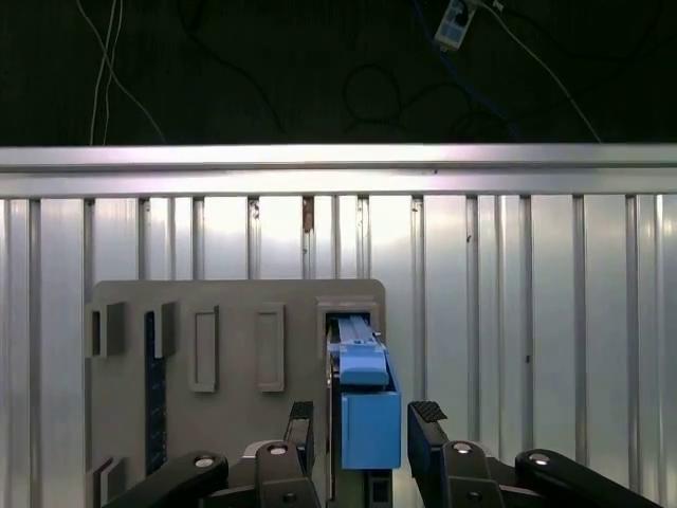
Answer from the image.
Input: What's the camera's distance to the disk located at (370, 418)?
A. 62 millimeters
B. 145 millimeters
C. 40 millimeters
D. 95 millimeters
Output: B
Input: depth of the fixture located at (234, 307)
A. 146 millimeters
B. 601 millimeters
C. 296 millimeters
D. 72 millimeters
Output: C
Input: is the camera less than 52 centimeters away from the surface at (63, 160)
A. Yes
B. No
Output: A
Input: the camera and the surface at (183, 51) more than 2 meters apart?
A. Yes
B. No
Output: B
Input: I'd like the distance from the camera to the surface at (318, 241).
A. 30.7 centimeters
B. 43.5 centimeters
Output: A
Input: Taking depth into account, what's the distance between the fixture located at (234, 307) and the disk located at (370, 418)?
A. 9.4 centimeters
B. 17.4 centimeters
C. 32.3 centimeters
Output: B
